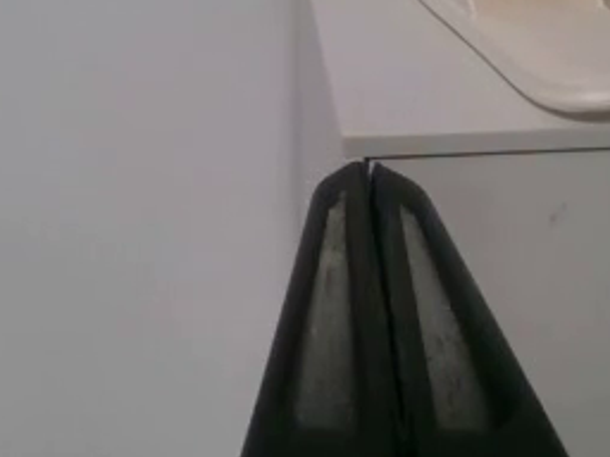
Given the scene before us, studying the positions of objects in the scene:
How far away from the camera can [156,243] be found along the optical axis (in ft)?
2.043

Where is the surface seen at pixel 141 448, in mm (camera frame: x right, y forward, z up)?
(-158, 759, -214)

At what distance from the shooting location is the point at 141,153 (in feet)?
1.894

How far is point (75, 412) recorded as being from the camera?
72.3 centimetres

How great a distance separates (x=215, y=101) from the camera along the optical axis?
1.832 feet

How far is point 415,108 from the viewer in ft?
0.978

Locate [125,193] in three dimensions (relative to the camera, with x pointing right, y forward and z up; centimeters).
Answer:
(-13.7, 59.5, 2.6)

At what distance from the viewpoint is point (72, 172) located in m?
0.582

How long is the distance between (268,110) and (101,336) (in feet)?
0.840

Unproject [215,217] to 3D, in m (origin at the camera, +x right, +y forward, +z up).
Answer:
(-0.069, 0.612, 0.009)

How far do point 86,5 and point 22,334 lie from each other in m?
0.297

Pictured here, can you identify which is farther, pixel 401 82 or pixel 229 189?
pixel 229 189

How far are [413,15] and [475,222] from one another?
121mm

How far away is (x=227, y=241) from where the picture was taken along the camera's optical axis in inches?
24.64

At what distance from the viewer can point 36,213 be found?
1.967 ft

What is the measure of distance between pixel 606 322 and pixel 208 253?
1.148 ft

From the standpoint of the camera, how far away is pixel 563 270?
0.333 metres

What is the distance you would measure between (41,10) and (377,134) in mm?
326

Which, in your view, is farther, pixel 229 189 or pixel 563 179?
pixel 229 189

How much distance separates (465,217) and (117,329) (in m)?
0.434
